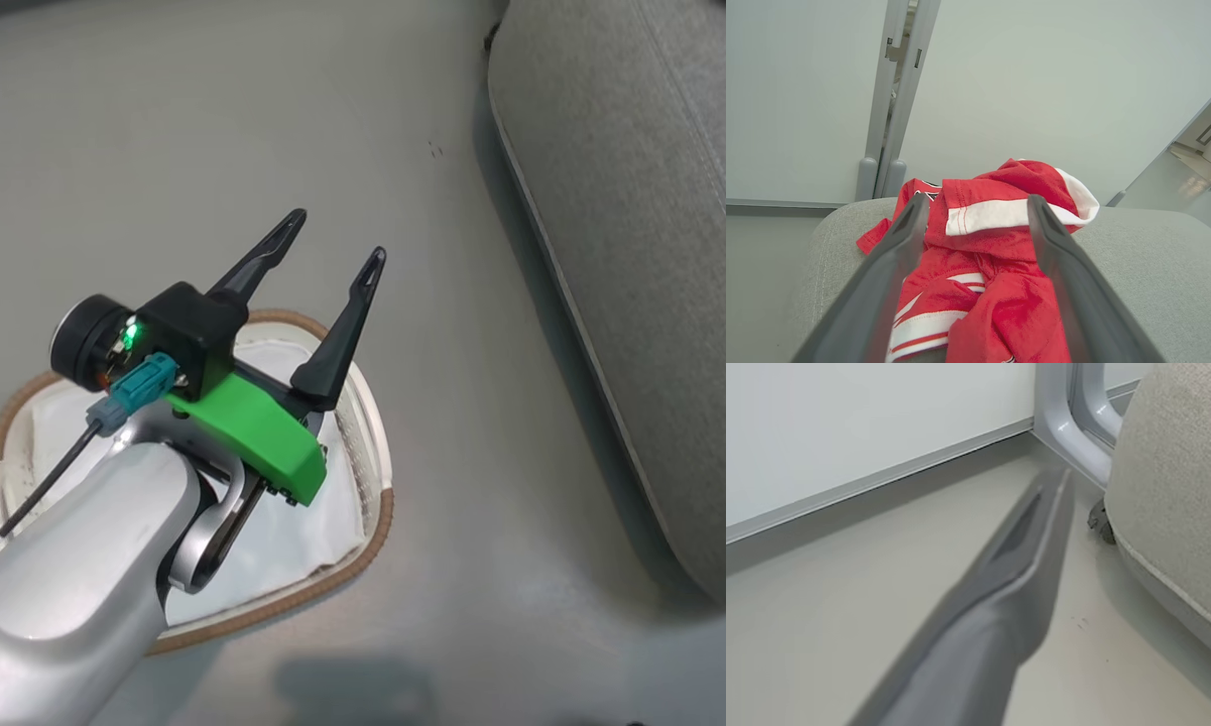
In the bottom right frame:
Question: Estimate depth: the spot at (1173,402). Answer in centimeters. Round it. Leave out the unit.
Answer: 44

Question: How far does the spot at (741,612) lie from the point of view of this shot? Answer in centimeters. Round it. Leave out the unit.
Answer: 66

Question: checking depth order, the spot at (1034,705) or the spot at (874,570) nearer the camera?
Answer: spot at (1034,705)

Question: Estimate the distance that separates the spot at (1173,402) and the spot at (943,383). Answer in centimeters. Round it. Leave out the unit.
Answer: 30

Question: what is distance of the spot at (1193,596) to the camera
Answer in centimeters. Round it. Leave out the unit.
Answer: 49

